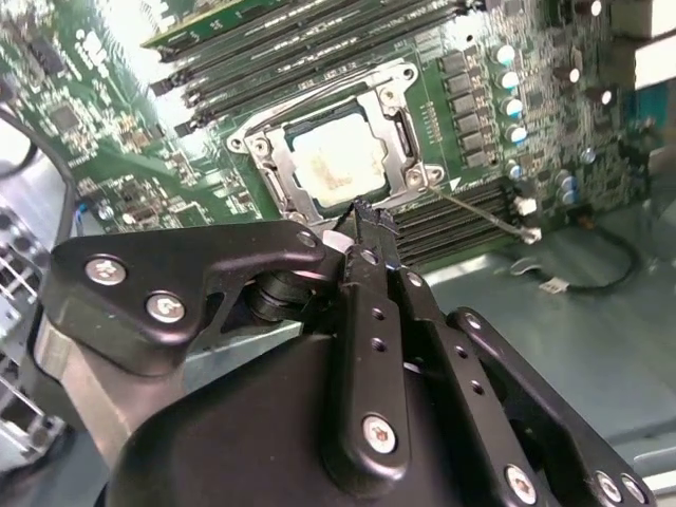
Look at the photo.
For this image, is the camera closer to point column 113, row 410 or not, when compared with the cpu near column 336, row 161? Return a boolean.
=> True
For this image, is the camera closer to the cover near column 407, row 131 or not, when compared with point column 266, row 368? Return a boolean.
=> False
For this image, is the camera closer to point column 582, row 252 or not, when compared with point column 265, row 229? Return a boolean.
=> False
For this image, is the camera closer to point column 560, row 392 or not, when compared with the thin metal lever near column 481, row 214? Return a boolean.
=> True
